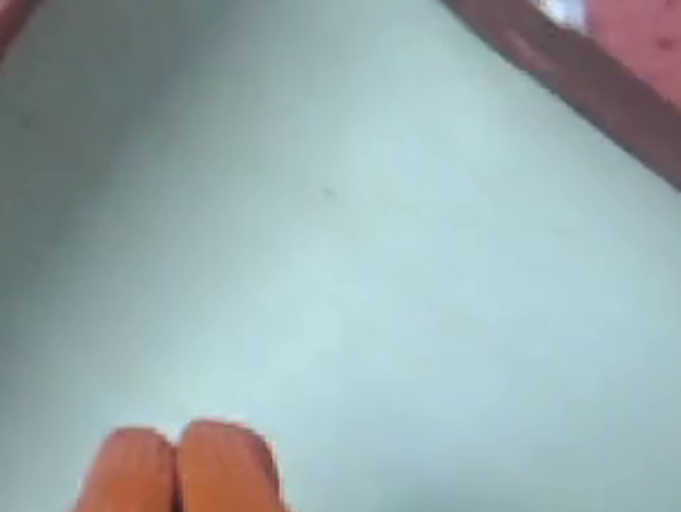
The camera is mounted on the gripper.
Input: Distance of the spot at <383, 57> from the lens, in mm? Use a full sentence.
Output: Seen from the camera, the spot at <383, 57> lies at a depth of 168 mm.
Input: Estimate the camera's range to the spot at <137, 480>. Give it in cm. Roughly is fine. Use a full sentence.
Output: The spot at <137, 480> has a depth from the camera of 10 cm.
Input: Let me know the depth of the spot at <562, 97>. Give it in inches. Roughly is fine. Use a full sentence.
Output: The spot at <562, 97> is at a depth of 7 in.
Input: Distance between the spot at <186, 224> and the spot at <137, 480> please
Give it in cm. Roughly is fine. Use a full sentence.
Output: The estimated distance from the spot at <137, 480> to the spot at <186, 224> is 7 cm.
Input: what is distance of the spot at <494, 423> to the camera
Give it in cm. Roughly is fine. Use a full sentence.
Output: Looking through the camera, the spot at <494, 423> is about 19 cm away.
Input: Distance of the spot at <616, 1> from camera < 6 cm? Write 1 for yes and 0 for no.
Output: 0
